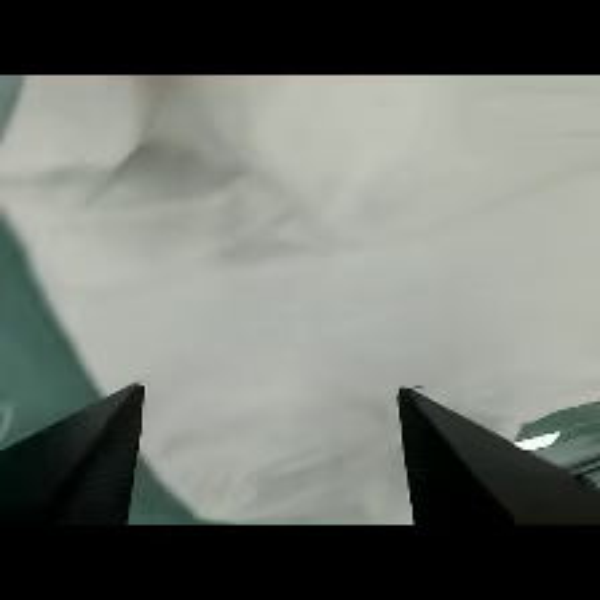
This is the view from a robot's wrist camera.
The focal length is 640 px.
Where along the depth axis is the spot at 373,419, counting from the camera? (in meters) 0.350 m.
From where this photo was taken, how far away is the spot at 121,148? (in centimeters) 17.8 cm.
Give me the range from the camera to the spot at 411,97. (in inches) 8.3 in.
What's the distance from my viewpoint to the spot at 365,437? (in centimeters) 36.2 cm.
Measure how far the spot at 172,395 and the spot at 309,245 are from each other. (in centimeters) 8.4 cm.
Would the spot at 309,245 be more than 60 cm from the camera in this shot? No.
